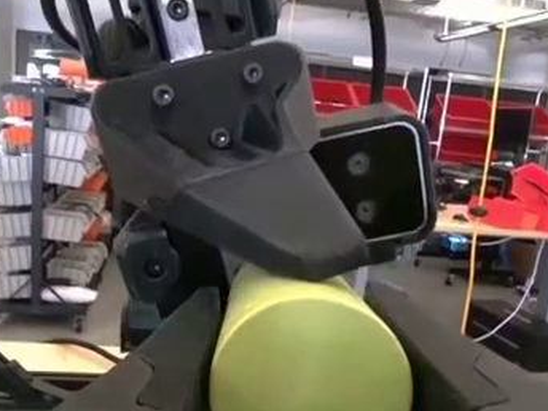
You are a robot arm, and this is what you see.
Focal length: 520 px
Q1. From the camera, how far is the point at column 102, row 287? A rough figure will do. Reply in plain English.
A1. It's roughly 117 in from the lens.

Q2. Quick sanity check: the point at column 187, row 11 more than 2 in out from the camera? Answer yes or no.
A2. Yes

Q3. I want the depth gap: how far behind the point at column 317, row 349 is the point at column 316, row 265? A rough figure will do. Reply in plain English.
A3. About 1 in further away.

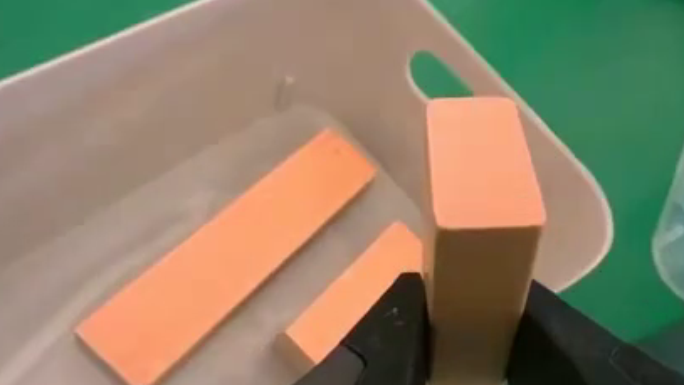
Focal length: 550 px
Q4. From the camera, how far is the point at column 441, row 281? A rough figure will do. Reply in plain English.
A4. It's roughly 3 in from the lens.

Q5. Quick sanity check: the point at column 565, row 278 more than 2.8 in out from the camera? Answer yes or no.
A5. Yes

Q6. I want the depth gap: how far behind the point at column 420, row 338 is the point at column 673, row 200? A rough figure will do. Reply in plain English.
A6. About 9 in further away.

